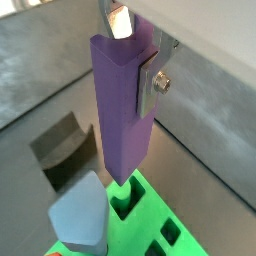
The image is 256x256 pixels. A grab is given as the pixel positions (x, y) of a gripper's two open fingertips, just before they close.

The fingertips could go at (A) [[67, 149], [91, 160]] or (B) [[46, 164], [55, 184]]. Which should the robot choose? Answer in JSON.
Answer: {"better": "A", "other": "off_balance"}

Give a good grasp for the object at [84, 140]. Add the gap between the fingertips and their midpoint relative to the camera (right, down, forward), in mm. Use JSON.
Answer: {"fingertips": [[69, 150], [84, 166]], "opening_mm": 52, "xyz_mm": [-109, 50, 355]}

